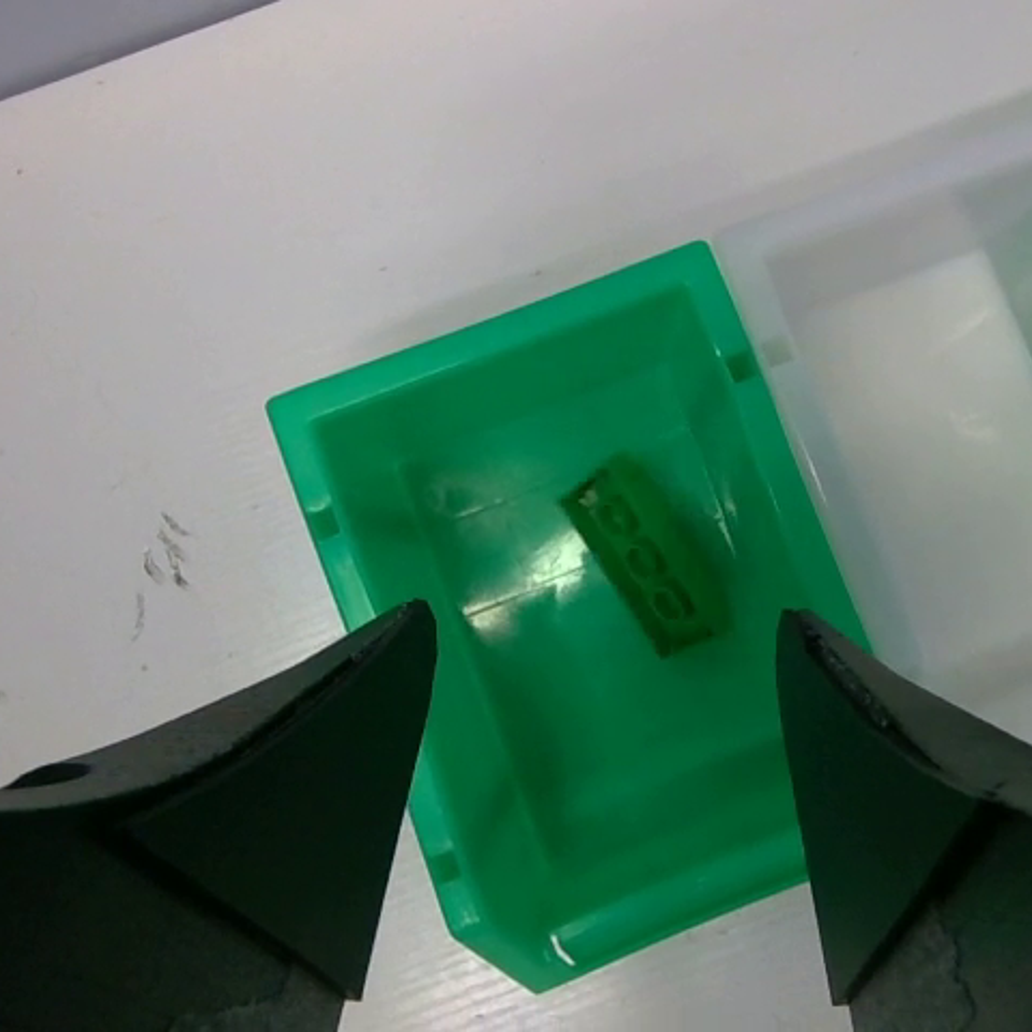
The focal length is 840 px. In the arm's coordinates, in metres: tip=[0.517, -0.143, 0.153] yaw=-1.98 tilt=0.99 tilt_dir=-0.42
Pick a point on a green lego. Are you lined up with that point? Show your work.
Green lego: at (650, 564)
Where the gripper would land if it went straight down: (616, 619)
Gap right in the picture ≈ 0.011 m
Gap up in the picture ≈ 0.018 m
Picture right, in the arm's axes = (cos(yaw), sin(yaw)) = (cos(-1.98), sin(-1.98)) = (-0.398, -0.917)
Picture up, in the arm's axes = (-sin(yaw), cos(yaw)) = (0.917, -0.398)
Move = gap right × picture right + gap up × picture up = 0.011 × (-0.398, -0.917) + 0.018 × (0.917, -0.398) = (0.012, -0.017) m
Goal = tip + move = (0.517, -0.143) + (0.012, -0.017) = (0.529, -0.160) m
Length of the move = √(0.012² + (-0.017)²) = 0.021 m
Lined up (within 0.02 m)? 0.021 ≥ 0.02, so no
